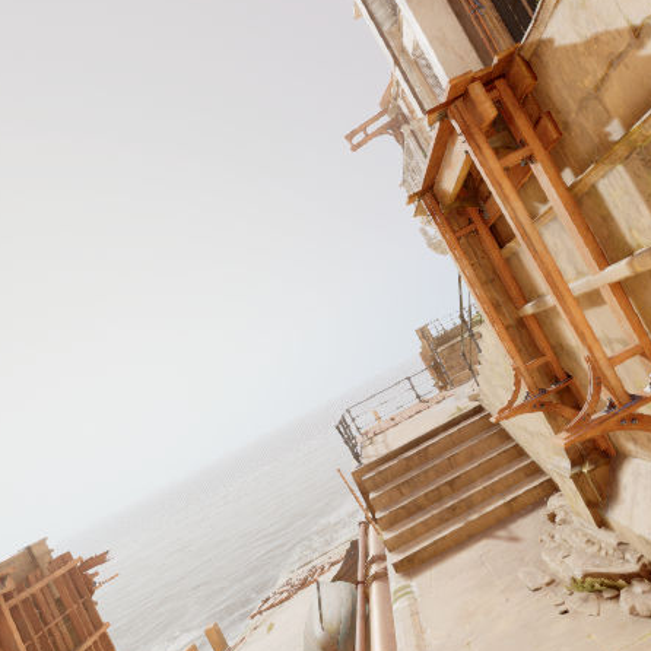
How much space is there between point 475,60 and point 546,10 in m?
7.31

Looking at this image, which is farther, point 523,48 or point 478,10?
point 478,10

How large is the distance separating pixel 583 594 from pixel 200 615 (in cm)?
3284

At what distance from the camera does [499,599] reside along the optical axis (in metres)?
5.12

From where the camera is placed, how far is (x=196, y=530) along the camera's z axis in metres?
72.9

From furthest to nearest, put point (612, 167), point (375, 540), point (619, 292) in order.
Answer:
point (375, 540) → point (619, 292) → point (612, 167)

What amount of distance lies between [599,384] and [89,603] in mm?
14377

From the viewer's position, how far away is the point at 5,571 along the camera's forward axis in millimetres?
10599

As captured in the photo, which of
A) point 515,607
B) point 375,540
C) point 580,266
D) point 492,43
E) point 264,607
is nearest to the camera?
point 580,266

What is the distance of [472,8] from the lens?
905 cm

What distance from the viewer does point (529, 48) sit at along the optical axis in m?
3.17

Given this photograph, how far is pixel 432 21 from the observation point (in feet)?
31.1

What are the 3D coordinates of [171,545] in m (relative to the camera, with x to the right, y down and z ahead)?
(-22.49, 32.99, 71.47)

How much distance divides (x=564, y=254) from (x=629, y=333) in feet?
3.11

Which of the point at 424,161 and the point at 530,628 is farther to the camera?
the point at 424,161

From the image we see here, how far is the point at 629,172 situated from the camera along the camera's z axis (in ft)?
8.91

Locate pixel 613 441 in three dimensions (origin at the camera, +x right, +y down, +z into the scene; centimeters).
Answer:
(306, 123, 459)

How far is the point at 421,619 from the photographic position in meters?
5.61

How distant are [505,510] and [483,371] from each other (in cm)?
231

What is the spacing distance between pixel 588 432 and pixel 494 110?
7.85ft

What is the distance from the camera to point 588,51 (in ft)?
8.78

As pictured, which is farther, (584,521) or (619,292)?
(584,521)

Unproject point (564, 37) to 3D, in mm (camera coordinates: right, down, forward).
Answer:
(1493, -1784, 2819)
